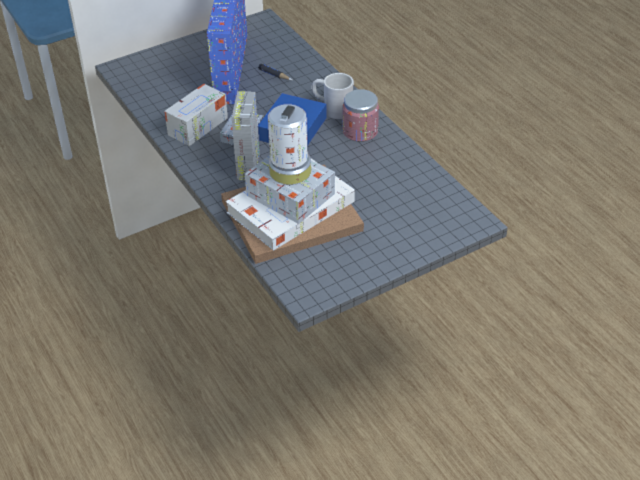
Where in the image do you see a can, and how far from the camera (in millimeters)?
(287,138), 2034 millimeters

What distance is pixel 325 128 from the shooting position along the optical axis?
2434mm

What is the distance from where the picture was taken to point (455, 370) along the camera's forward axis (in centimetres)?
274.1

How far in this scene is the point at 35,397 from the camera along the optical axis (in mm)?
2698

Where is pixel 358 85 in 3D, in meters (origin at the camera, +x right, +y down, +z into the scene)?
(0.134, -0.537, 3.663)

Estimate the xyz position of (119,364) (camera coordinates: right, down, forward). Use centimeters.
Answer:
(-52.8, 32.8, 277.2)

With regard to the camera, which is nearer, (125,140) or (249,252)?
(249,252)

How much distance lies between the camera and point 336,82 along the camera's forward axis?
2465 mm

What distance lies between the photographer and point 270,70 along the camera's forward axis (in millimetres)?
2581

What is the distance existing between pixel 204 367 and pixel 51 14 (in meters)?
1.20

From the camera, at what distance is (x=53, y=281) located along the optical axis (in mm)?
2997

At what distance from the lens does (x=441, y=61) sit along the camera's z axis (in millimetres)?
3761

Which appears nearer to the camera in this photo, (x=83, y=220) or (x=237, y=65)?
(x=237, y=65)

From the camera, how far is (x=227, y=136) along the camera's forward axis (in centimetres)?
238.3

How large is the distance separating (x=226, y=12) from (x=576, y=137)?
1466mm

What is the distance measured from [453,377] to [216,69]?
993mm

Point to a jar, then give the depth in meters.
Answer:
[360,115], 2.341 meters

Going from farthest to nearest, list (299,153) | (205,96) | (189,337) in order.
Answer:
(189,337) > (205,96) > (299,153)

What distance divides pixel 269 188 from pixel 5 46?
2.14m
